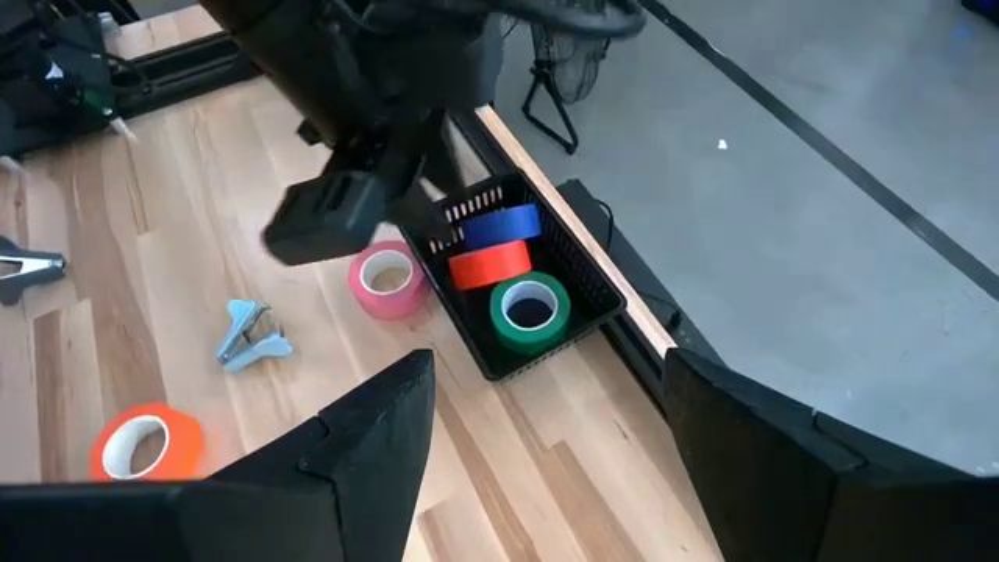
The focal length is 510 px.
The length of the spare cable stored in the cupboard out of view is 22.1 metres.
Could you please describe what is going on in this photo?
Dark gripper jaws frame a workbench, and another dark robotic arm reaches in from the top. Several colourful rolls of tape are in view, some in a black basket and others lying loose near a light blue clip-like item. A grey floor with a dark stripe can be seen beyond the bench.
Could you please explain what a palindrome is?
A palindrome is a word or phrase that reads the same forwards and backwards, such as "level".
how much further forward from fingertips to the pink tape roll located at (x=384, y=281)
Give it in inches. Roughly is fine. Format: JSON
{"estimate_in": 12}
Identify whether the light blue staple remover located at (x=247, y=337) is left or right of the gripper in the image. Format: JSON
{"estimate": "left"}
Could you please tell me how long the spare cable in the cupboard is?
22.1 metres
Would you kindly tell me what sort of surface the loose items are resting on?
A light wooden tabletop
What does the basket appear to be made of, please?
It appears to be made of plastic.
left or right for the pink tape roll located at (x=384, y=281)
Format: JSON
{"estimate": "left"}
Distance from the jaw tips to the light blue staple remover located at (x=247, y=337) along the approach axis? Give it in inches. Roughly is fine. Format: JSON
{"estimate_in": 10}
